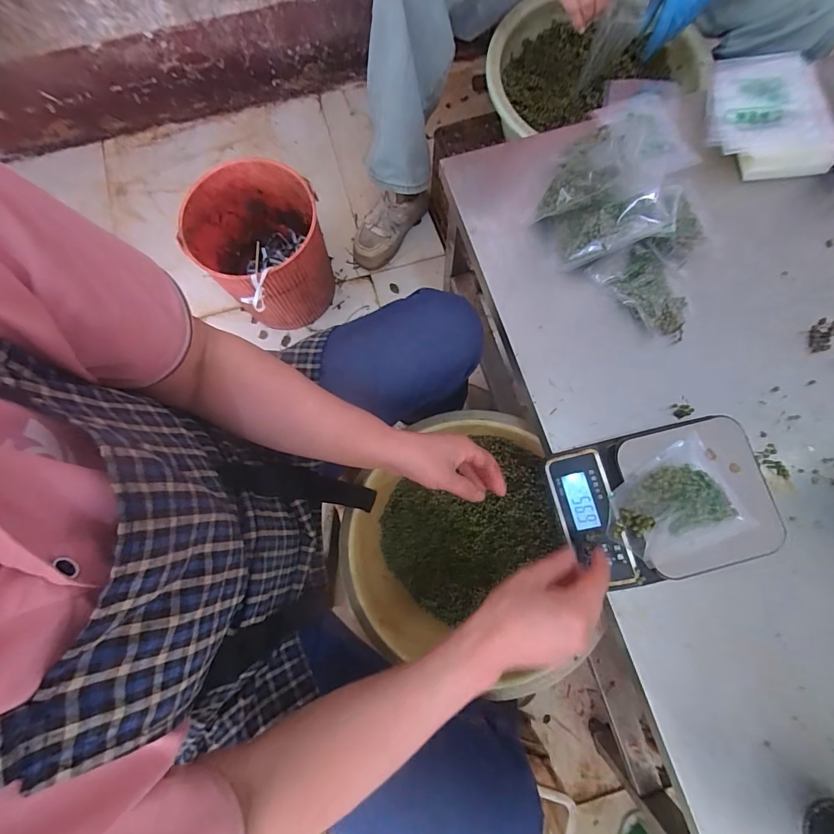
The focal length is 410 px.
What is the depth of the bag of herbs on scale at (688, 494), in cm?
40.5
